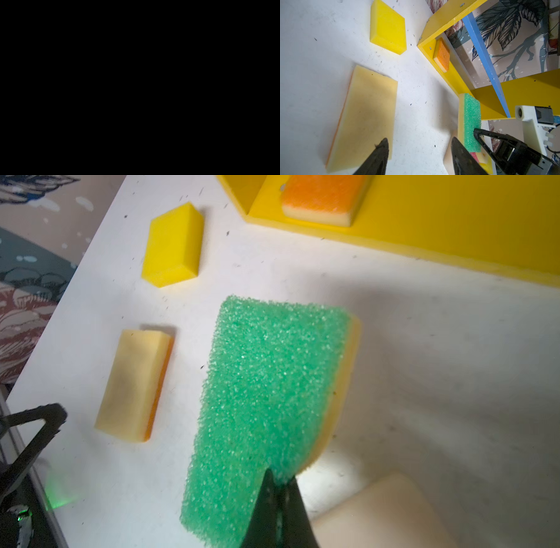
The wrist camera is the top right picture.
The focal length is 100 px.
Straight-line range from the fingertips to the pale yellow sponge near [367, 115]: 0.08 meters.
